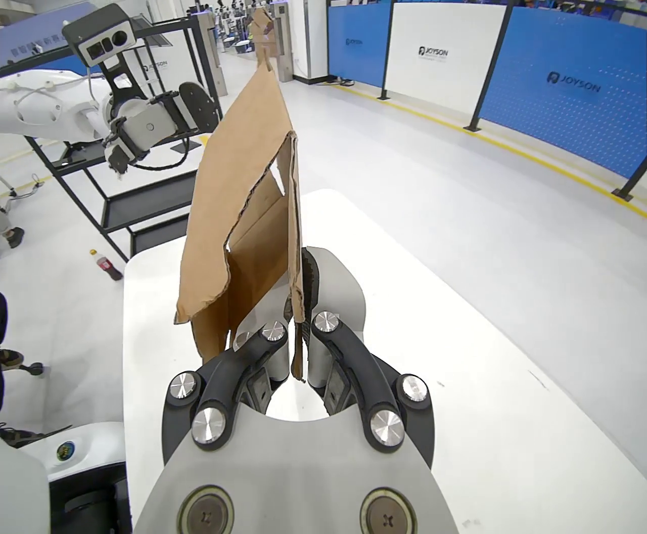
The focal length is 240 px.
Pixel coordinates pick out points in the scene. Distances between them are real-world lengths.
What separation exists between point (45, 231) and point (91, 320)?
1321mm

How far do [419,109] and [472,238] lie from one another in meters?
2.321

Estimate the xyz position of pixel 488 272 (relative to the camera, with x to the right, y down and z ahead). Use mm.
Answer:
(1036, 32, 1295)

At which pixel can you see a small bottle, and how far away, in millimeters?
(106, 264), 1403 millimeters

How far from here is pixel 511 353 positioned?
0.366 metres

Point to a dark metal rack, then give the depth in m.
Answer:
(149,203), 1.434 m

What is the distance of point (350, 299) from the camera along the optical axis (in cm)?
9.7

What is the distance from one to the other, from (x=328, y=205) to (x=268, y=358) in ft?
2.015

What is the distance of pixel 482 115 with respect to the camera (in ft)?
7.541

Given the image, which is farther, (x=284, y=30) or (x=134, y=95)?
(x=284, y=30)

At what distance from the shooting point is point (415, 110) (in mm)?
2866

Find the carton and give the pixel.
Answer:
(242, 212)

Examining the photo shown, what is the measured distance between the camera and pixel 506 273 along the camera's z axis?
1.270m

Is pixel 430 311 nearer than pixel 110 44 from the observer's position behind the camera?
No

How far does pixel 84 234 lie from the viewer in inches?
73.94

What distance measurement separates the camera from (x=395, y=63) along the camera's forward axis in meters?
2.879

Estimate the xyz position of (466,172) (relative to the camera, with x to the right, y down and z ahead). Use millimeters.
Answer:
(1355, -782, 1906)

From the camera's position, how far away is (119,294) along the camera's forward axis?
1.436m

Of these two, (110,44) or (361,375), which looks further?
(110,44)

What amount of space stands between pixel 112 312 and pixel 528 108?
3.558 m
